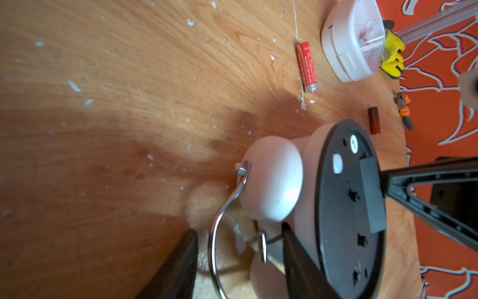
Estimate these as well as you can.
Determine whether the red battery at (304, 55) is within 0.31 m of the end-effector fingertips. True or false?
Answer:
true
How far left or right of the fingertips is the small brown cylinder at (374, 119)?
Answer:
right: 0.246 m
Work out how far the small brown cylinder at (374, 119) is from the camera's viewpoint.
Answer:
0.311 m
